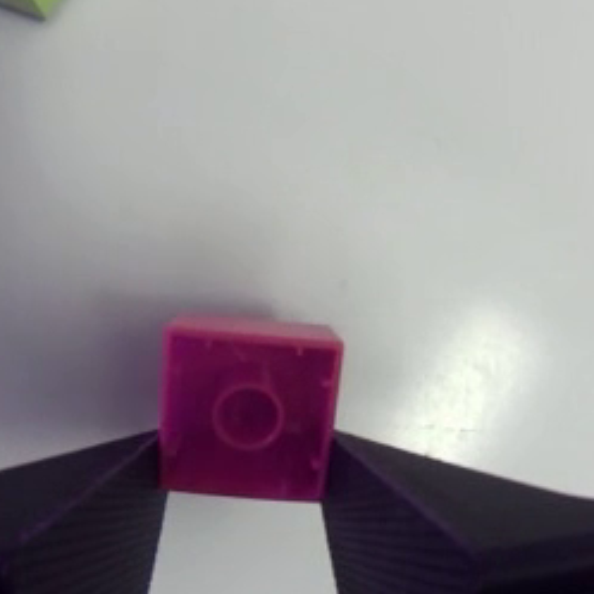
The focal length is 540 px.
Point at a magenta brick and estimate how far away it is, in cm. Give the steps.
Location: (254, 370)
Opposite edges: (241, 494), (255, 320)
Span in pixels = √((255 − 241)² + (494 − 320)²) = 175 px
Physical span ≈ 3.2 cm
Depth = focal length × physical span / span in pixels = 540 × 3.2 / 175 = 9.9 cm
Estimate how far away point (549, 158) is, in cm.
12.9
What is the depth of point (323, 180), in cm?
12.6
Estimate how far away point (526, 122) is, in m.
0.128
